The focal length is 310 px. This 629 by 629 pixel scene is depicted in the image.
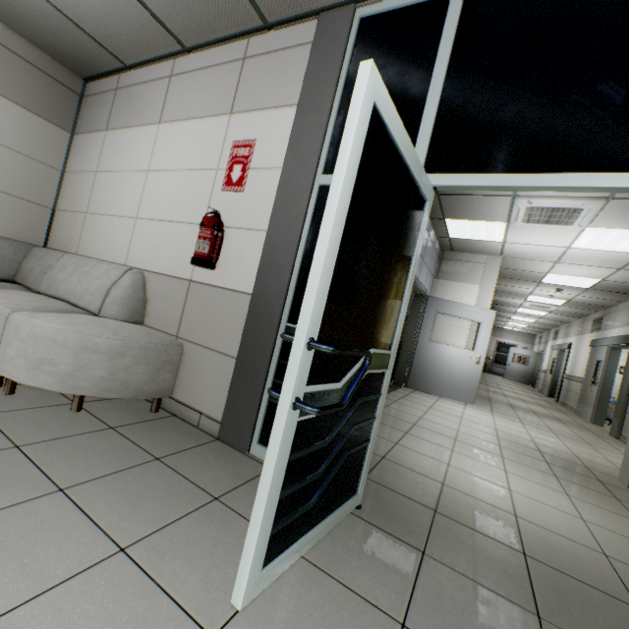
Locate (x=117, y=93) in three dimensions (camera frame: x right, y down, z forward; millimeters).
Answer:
(-2304, -2580, 3678)

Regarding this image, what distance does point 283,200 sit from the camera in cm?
234

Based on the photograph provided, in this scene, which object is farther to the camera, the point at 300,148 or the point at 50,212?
the point at 50,212

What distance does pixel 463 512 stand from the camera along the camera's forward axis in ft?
7.02

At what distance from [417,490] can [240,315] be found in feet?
6.04

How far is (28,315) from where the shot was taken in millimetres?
2223

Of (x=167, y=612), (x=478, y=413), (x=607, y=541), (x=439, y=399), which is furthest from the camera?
(x=439, y=399)

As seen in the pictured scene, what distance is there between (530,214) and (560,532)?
4080 mm

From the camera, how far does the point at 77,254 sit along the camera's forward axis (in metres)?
3.68

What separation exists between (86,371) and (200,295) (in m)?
0.96

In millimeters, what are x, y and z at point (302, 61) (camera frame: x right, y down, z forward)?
(-96, -1968, 2445)

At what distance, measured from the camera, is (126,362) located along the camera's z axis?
2279mm

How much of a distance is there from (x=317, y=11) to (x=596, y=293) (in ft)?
30.3

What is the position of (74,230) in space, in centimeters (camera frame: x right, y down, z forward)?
(-289, -101, 378)

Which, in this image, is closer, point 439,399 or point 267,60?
point 267,60

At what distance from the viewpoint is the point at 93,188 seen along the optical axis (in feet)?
12.1

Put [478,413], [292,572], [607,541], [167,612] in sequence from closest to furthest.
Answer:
[167,612] < [292,572] < [607,541] < [478,413]

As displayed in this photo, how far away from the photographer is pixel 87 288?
294 centimetres

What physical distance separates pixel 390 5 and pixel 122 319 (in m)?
3.15

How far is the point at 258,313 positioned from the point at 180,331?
0.87m

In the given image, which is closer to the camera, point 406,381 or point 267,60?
point 267,60

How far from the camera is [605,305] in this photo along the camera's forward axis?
8914mm

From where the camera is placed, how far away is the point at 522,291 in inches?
381
